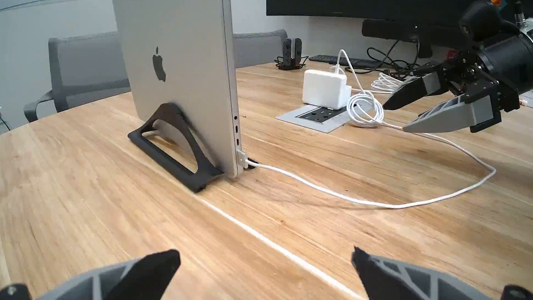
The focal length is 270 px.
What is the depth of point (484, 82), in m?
0.221
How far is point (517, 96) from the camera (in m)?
0.207
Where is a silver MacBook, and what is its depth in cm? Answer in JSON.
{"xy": [174, 16], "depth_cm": 26.9}
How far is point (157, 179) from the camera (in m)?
0.336
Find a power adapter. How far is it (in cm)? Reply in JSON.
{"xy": [325, 88], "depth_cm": 56.5}
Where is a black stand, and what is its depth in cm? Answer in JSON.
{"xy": [169, 112], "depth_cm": 35.5}
